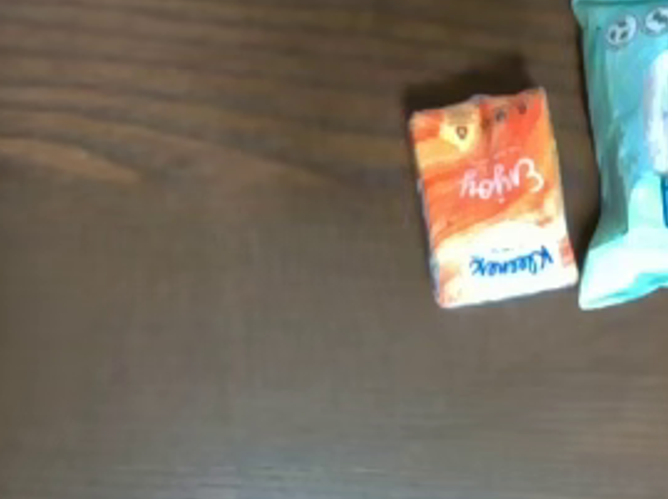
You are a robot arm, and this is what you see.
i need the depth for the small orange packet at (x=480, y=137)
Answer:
Approximately 29.5 centimeters
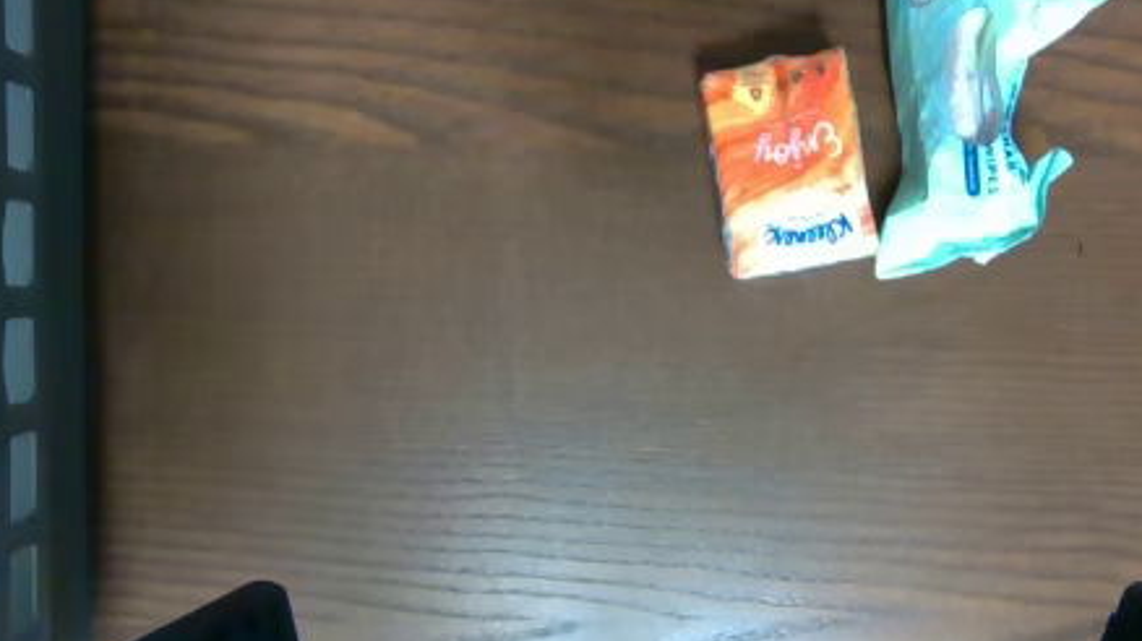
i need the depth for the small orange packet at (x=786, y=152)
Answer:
Approximately 29.1 centimeters
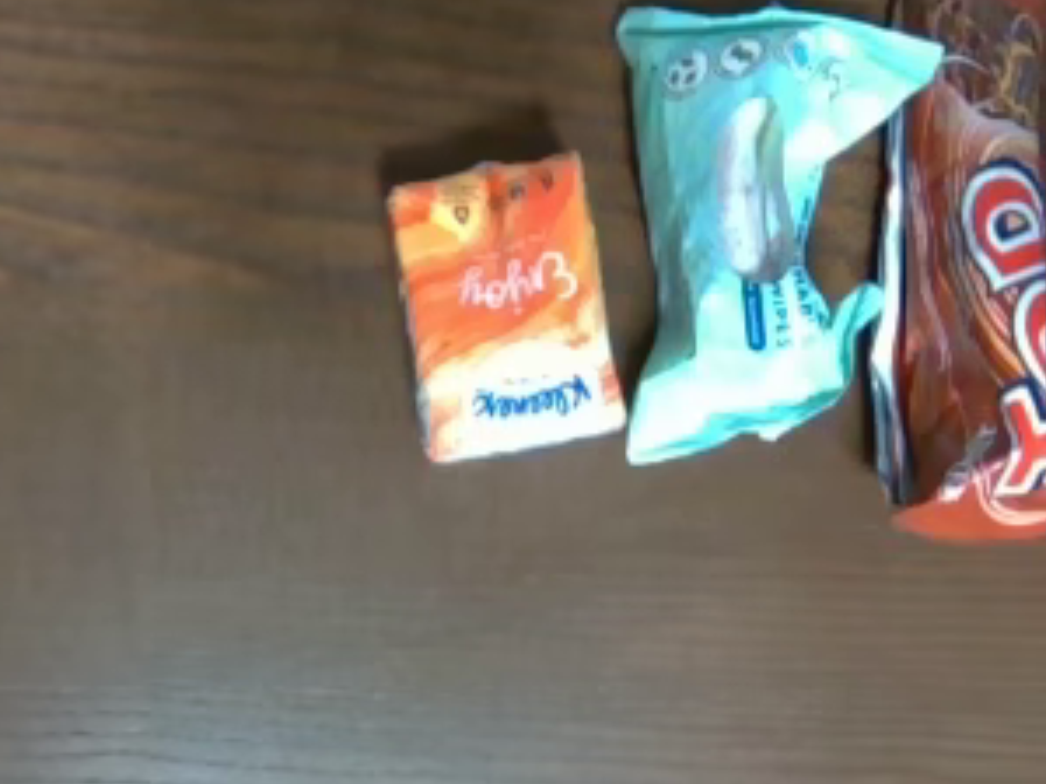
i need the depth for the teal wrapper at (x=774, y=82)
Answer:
Approximately 28.4 centimeters
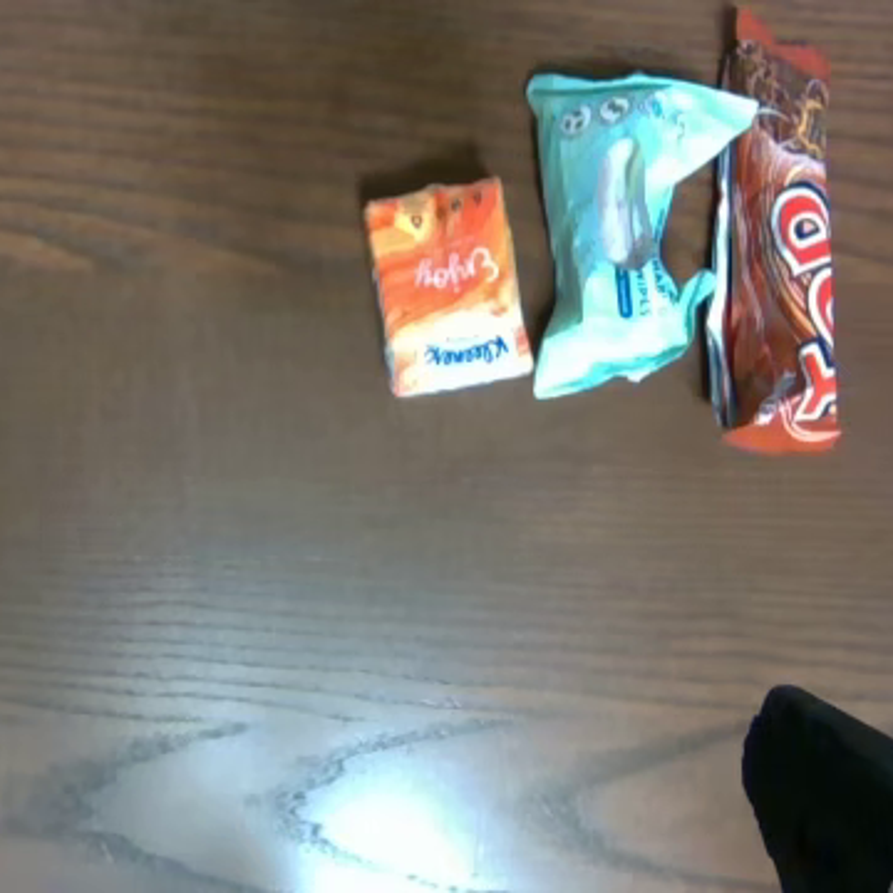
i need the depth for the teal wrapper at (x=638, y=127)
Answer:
Approximately 28.4 centimeters
